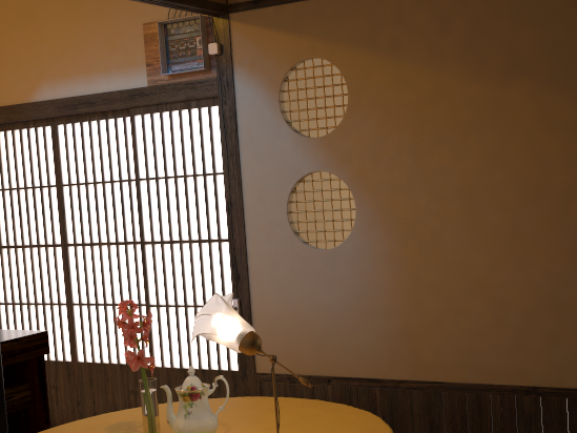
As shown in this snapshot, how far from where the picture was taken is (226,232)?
716 centimetres

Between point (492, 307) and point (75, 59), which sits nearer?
point (492, 307)

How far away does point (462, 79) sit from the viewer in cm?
449

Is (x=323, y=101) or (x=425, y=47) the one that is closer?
(x=425, y=47)

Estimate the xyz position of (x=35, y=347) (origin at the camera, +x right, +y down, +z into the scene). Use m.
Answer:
(-1.00, 0.52, 3.76)

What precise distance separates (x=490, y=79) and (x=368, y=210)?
3.02ft

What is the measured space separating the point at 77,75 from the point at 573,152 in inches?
121

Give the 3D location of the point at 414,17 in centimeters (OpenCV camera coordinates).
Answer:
(63, -99, 460)

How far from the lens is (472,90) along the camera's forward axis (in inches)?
176

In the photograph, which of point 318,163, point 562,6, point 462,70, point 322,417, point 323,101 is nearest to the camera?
point 322,417

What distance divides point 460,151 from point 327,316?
1.16 metres

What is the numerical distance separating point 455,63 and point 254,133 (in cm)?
122

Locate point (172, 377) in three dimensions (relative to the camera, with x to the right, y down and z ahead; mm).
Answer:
(-687, 963, 5591)

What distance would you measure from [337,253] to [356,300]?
0.26m

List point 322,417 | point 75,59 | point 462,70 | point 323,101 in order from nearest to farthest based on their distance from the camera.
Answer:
point 322,417
point 462,70
point 75,59
point 323,101

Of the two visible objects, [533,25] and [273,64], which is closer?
[533,25]

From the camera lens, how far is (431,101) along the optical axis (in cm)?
459

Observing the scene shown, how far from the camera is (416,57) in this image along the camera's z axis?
4609 millimetres

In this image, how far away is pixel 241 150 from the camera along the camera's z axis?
17.1 feet

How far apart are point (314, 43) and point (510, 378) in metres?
1.99

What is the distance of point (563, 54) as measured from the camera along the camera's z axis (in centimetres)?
423

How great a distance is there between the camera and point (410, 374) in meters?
4.75

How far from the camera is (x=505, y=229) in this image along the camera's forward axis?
4434mm
